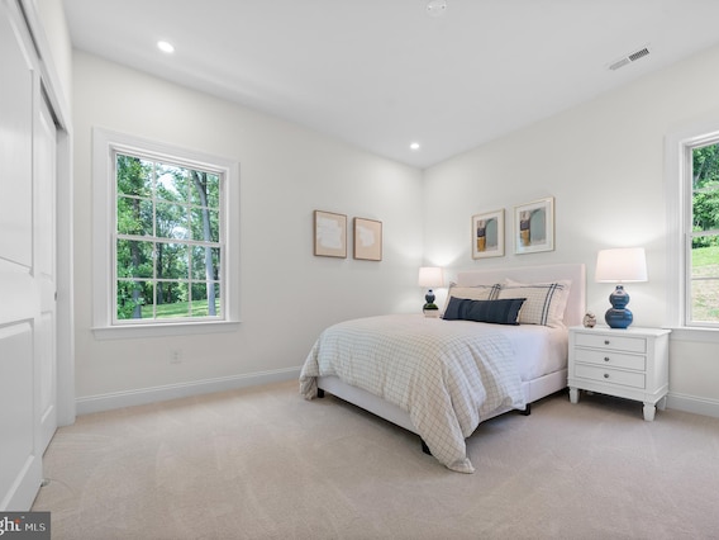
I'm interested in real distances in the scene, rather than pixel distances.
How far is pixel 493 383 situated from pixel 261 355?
7.59ft

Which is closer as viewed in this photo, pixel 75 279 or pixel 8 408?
pixel 8 408

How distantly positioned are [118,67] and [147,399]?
108 inches

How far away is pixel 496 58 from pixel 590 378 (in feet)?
8.71

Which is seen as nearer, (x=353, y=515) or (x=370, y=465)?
(x=353, y=515)

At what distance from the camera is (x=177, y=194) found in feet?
10.9

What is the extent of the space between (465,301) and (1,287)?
10.5 ft

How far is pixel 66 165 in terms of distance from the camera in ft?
8.26

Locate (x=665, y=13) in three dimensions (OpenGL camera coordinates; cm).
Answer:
(203, 170, -226)

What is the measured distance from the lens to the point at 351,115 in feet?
12.2

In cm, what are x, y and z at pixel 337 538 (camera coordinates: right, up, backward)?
(-8, -104, -136)

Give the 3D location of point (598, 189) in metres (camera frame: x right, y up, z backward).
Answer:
(2.26, 0.76, -3.25)

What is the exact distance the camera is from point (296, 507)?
155 centimetres

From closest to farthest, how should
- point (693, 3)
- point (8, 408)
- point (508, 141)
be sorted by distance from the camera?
point (8, 408) < point (693, 3) < point (508, 141)

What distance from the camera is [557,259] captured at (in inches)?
140

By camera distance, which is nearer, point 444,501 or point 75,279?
point 444,501

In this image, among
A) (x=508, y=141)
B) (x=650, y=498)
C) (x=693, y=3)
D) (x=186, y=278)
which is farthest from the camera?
(x=508, y=141)

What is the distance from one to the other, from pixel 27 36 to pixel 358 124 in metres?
2.80

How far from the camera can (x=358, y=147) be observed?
445 cm

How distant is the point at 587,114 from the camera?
3325mm

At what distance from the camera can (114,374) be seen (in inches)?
112

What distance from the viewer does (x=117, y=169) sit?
9.80 ft

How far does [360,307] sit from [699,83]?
12.1 ft
